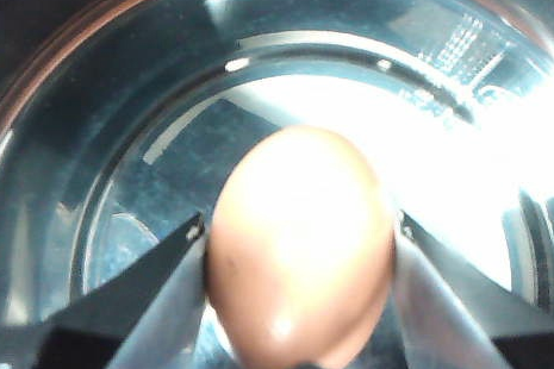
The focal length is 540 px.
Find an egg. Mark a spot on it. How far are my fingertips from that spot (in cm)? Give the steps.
Where the fingertips would meet: pixel (299, 226), depth: about 13.4 cm
Egg: pixel (299, 250), depth: about 10.2 cm
Forward = object depth - fingertip depth = 10.2 - 13.4 = -3.2 cm
Right of the fingertips: about 0.0 cm
Down from the fingertips: about -0.2 cm
Distance = sqrt(forward^2 + right^2 + down^2) = sqrt((-3.2)^2 + 0.0^2 + (-0.2)^2) = 3.2 cm
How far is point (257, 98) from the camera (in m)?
0.185
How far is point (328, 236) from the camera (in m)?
0.104
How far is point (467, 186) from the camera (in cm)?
17.8
